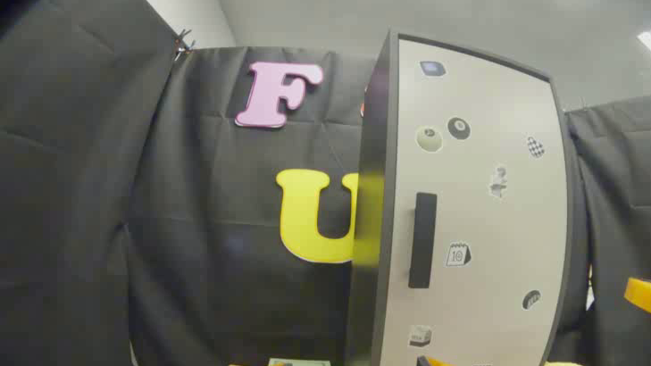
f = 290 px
Determine whether the point at 310,192 is positioned at a distance of less than 200 centimeters from the camera. Yes or no?
Answer:
yes
I'm trying to figure out if the point at 304,279 or the point at 169,38 is closer to the camera. Which? Reply in plain English.
Answer:
The closer one is the point at 304,279.
Please estimate how far the point at 513,337 lies from the black handle at 421,239. Reply in plain English.
Answer:
~30.1 centimeters
